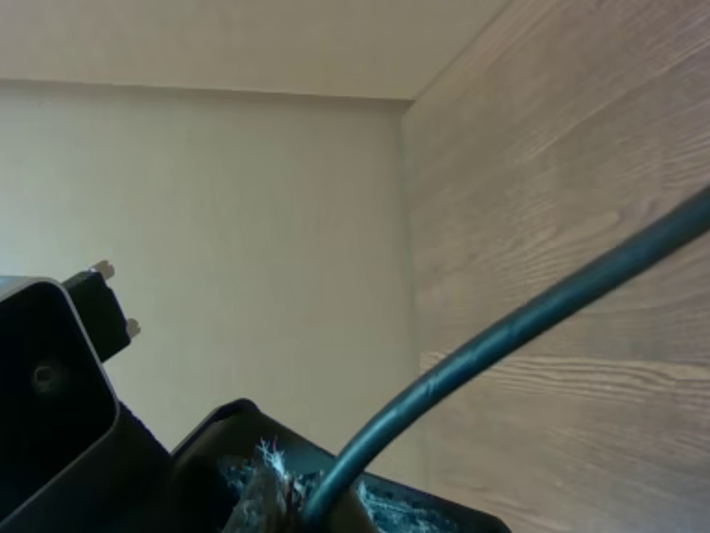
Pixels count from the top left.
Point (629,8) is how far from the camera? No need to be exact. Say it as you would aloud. forty-eight centimetres
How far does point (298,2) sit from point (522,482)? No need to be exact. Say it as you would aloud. fifty-seven centimetres
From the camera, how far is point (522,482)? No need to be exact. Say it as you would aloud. sixty-four centimetres
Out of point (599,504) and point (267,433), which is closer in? point (267,433)
